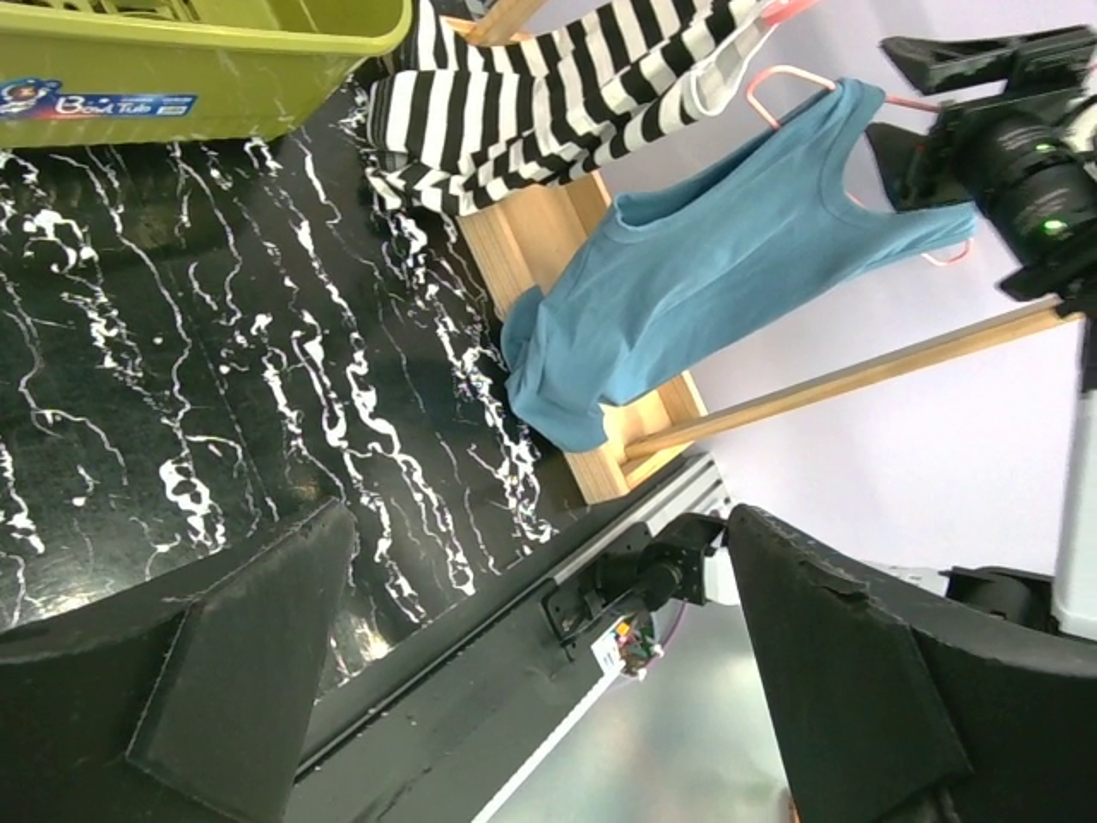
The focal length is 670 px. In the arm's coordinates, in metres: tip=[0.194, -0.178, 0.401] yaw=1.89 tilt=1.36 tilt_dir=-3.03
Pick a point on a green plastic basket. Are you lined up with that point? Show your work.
Green plastic basket: at (93, 69)
Going straight down, the gripper lands at: (104, 629)
Error right in the image ≈ -0.103 m
Error up in the image ≈ 0.293 m
Image right, in the arm's axes = (cos(yaw), sin(yaw)) = (cos(1.89), sin(1.89)) = (-0.314, 0.949)
Image up, in the arm's axes = (-sin(yaw), cos(yaw)) = (-0.949, -0.314)
Move = error right × image right + error up × image up = -0.103 × (-0.314, 0.949) + 0.293 × (-0.949, -0.314) = (-0.246, -0.190) m
Goal = tip + move = (0.194, -0.178) + (-0.246, -0.190) = (-0.052, -0.368) m
Length of the move = √((-0.246)² + (-0.190)²) = 0.311 m
Lined up (within 0.02 m)? 0.311 ≥ 0.02, so no
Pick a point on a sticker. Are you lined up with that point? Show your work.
Sticker: at (28, 98)
Going straight down, the gripper lands at: (104, 629)
Error right in the image ≈ -0.125 m
Error up in the image ≈ 0.280 m
Image right, in the arm's axes = (cos(yaw), sin(yaw)) = (cos(1.89), sin(1.89)) = (-0.314, 0.949)
Image up, in the arm's axes = (-sin(yaw), cos(yaw)) = (-0.949, -0.314)
Move = error right × image right + error up × image up = -0.125 × (-0.314, 0.949) + 0.280 × (-0.949, -0.314) = (-0.226, -0.207) m
Goal = tip + move = (0.194, -0.178) + (-0.226, -0.207) = (-0.032, -0.385) m
Length of the move = √((-0.226)² + (-0.207)²) = 0.306 m
Lined up (within 0.02 m)? 0.306 ≥ 0.02, so no
